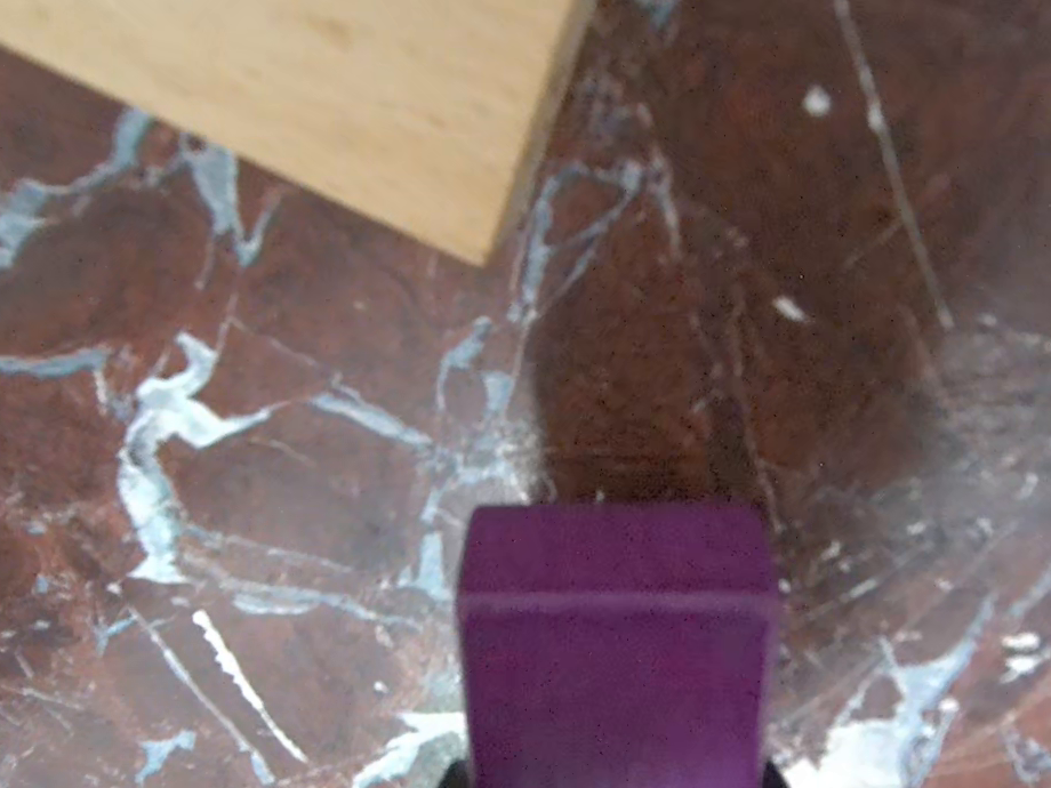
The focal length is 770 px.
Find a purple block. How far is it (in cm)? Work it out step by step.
Position in the image: (612, 603)
Edge pixels: (472, 758), (761, 752)
Apparent span = sqrt((761 - 472)^2 + (758 - 752)^2) = 289 px
Physical span: about 2.7 cm
Depth = focal length * physical span / apparent span = 770 * 2.7 / 289 = 7.2 cm
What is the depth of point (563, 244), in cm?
7.7
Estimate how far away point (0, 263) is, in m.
0.09
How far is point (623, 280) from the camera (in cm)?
7.7
